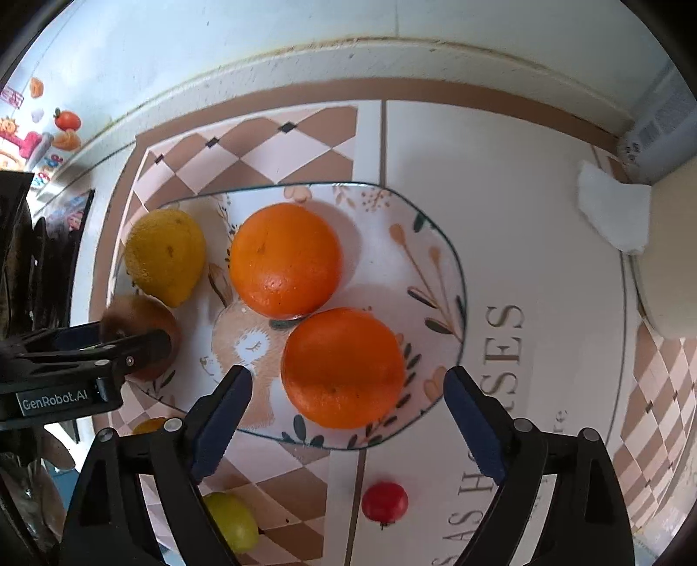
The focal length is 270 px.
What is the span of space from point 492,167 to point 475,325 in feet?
0.403

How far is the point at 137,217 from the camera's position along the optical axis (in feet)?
0.714

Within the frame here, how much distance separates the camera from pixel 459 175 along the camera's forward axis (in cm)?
17.2

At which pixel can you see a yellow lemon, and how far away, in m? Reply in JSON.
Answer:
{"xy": [165, 255], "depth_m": 0.133}

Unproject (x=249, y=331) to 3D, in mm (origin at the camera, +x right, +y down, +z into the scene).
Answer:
(-66, 24, 174)

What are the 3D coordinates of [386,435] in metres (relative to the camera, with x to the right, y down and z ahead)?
(0.022, 0.076, 0.132)

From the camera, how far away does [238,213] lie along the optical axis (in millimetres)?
174

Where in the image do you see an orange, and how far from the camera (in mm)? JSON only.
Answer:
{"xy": [284, 261], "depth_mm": 124}

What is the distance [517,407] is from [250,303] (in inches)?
7.29

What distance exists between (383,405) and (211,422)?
0.256 ft

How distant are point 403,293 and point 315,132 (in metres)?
0.153

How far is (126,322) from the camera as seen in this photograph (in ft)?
0.433

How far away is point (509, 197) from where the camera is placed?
0.165 m

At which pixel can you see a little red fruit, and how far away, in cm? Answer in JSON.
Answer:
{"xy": [384, 500], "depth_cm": 13.4}

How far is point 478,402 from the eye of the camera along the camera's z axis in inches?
3.15

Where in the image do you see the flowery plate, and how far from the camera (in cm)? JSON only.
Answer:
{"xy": [448, 257], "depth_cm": 13.9}

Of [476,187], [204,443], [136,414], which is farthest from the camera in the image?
[136,414]

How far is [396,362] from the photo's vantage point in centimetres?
12.2

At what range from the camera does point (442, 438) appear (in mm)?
153

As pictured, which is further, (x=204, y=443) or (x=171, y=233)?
(x=171, y=233)

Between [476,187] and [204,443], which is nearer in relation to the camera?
[204,443]
